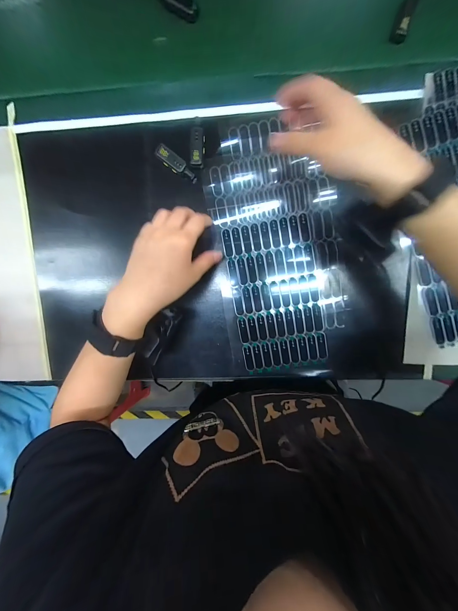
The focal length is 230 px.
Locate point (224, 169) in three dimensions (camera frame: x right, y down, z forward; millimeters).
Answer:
(-6, -181, 309)

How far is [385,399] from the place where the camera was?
1.234 feet

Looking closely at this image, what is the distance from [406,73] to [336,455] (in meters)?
0.441

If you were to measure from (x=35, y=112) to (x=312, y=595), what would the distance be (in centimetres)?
58.3

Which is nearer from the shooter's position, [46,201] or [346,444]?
[346,444]

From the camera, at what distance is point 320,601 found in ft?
0.384

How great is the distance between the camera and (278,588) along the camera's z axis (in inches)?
4.76

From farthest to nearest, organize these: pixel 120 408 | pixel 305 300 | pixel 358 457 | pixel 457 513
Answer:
pixel 120 408, pixel 305 300, pixel 358 457, pixel 457 513

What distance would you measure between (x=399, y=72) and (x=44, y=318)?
1.934 feet

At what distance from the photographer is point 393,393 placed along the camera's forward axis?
36.8 cm

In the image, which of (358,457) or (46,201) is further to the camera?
(46,201)

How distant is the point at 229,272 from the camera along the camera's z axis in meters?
0.323

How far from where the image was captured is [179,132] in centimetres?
29.7

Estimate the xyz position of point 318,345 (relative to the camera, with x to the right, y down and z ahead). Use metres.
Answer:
(0.129, 0.057, 0.330)

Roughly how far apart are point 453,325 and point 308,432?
0.271 meters

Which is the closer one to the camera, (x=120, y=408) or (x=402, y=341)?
(x=402, y=341)

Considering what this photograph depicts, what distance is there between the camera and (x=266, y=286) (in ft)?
1.058

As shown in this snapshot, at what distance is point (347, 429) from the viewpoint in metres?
0.190

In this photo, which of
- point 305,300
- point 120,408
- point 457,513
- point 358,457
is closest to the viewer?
point 457,513

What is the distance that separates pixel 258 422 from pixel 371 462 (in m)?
0.102

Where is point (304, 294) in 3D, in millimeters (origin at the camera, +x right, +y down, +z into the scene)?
(105, -15, 320)

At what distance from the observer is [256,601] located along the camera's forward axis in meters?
0.118

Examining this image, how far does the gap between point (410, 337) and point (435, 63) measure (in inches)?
13.20
